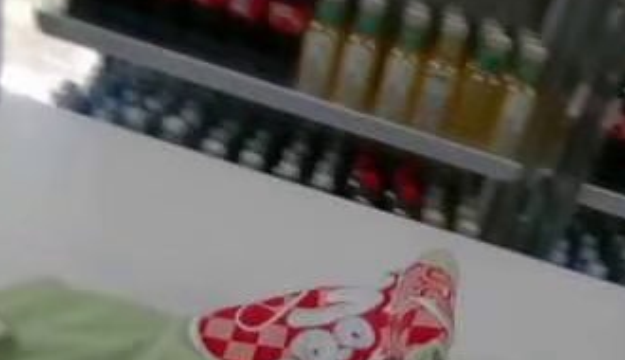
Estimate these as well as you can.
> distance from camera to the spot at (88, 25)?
115.1 cm
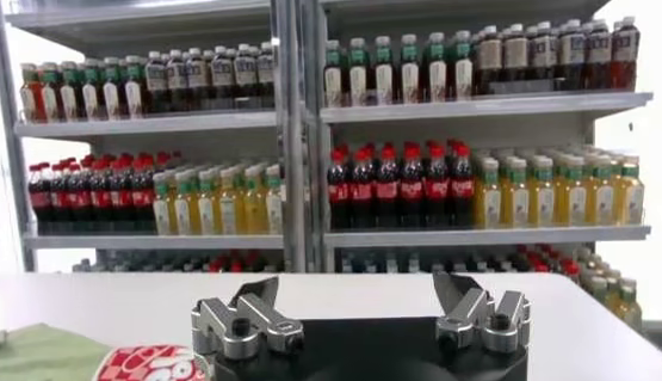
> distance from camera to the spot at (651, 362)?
33.9 cm
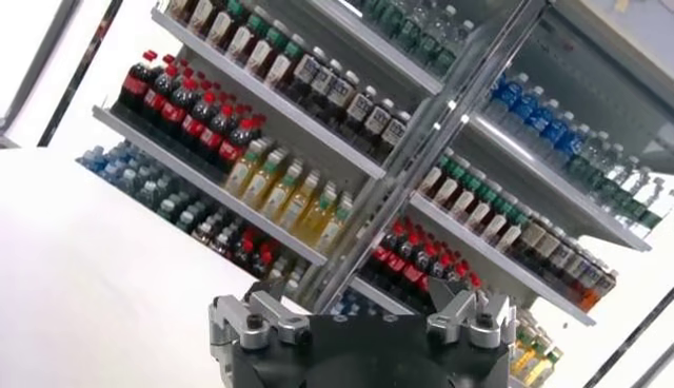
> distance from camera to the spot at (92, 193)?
56.1 cm
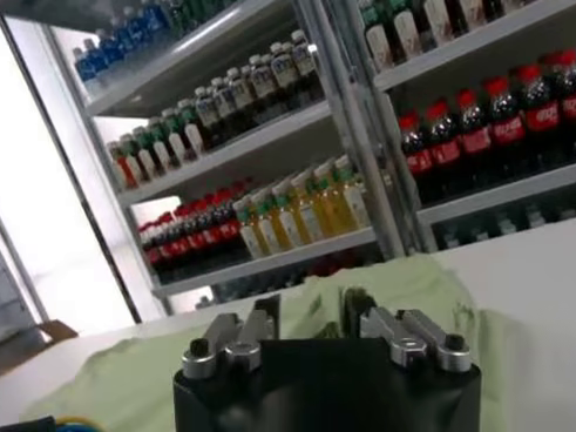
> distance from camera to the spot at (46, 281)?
287.5 cm
